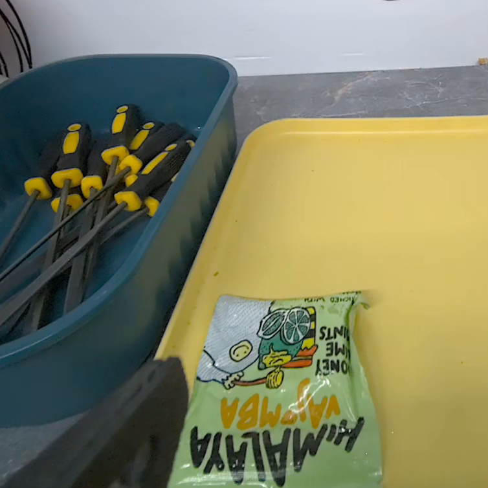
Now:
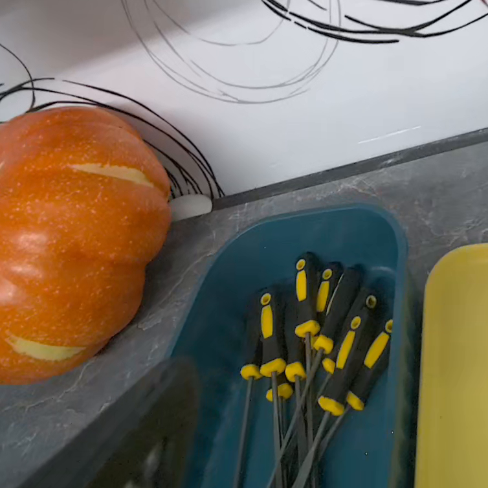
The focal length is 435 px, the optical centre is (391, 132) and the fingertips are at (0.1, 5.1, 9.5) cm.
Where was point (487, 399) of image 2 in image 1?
[281, 208]
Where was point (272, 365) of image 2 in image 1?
[67, 172]
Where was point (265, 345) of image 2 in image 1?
[63, 160]
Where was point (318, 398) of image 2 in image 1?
[115, 196]
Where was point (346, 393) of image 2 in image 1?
[146, 196]
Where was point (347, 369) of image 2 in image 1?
[154, 175]
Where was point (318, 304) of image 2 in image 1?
[133, 143]
